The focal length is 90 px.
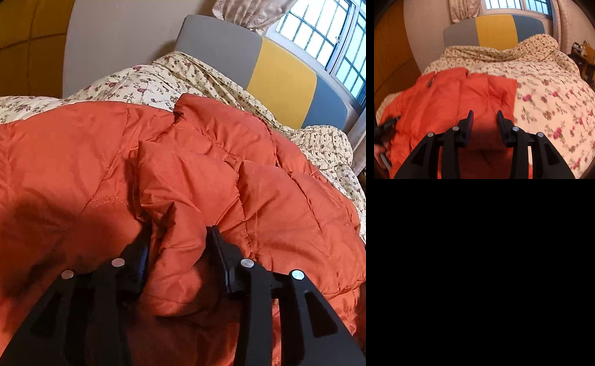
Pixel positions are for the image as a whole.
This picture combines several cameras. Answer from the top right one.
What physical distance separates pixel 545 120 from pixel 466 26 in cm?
94.9

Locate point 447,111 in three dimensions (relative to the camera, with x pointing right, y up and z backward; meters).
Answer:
(-0.069, -0.038, -0.144)

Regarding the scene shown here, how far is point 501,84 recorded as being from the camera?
18.6cm

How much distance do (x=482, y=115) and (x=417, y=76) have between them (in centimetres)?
179.1

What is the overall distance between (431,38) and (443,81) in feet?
4.286

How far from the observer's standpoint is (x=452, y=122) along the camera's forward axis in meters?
0.128

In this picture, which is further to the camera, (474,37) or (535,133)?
(474,37)

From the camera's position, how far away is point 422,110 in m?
0.151

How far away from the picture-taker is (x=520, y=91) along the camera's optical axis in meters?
0.219

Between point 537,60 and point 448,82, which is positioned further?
point 537,60

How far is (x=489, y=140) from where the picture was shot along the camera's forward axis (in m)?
0.107

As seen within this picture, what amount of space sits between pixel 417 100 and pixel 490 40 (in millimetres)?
777

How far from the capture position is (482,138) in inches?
4.27

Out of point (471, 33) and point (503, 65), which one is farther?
point (471, 33)

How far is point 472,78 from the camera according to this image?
0.214 meters

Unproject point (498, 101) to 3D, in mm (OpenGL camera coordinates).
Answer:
(26, -19, -162)

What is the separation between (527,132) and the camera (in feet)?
0.456
